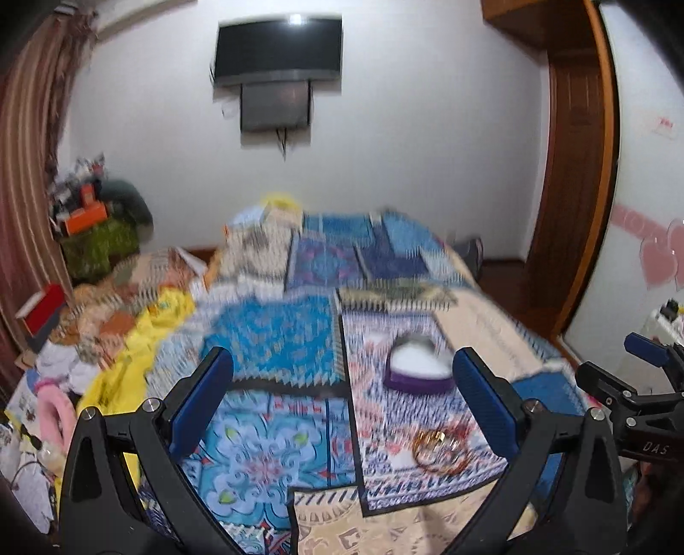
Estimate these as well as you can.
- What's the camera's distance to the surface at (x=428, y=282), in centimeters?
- 64.6 centimeters
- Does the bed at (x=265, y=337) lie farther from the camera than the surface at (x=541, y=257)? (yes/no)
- no
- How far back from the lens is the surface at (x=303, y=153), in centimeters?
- 142.6 centimeters
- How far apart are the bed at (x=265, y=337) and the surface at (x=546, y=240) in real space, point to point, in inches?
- 87.8 inches
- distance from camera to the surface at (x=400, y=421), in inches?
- 10.1 inches
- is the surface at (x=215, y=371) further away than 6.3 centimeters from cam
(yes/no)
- yes
